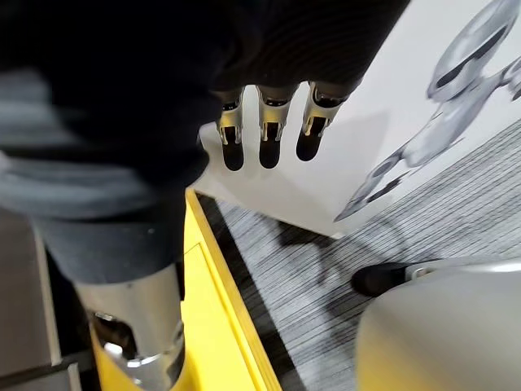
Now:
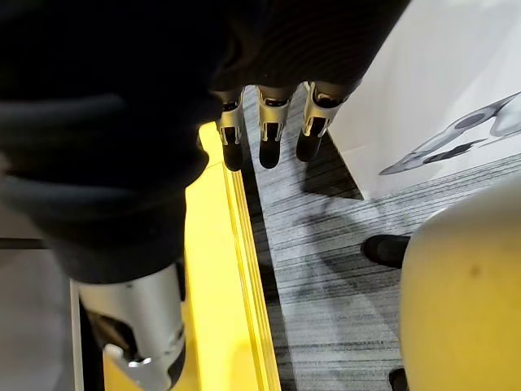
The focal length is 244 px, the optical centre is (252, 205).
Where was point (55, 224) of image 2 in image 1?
on the gripper
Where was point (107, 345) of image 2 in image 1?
on the gripper
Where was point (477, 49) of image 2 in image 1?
[348, 139]
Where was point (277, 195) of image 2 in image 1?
[260, 255]
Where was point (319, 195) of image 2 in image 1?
[297, 244]
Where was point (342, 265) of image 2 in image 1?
[340, 307]
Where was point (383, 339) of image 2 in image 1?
hidden
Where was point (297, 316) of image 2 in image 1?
[316, 375]
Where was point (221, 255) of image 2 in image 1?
[219, 337]
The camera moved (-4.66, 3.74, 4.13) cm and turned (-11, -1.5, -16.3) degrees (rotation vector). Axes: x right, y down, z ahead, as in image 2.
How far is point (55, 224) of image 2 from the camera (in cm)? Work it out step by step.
In image 1: it moves with the camera, so can't triangulate
Estimated depth ≈ 5.1 cm
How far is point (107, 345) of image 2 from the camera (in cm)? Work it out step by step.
In image 1: it moves with the camera, so can't triangulate
Estimated depth ≈ 7.0 cm
